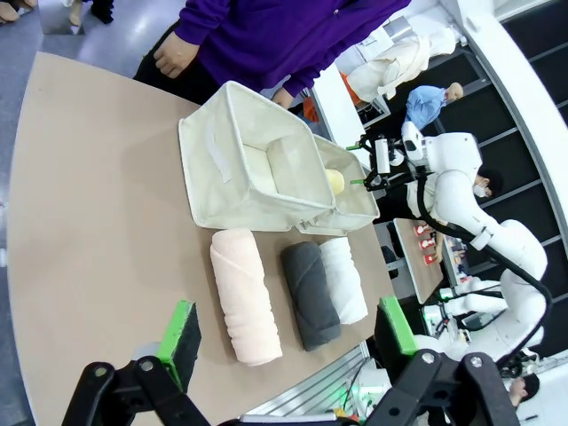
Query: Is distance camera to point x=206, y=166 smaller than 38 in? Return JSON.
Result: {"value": true}
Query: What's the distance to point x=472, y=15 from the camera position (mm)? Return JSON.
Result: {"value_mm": 3853}
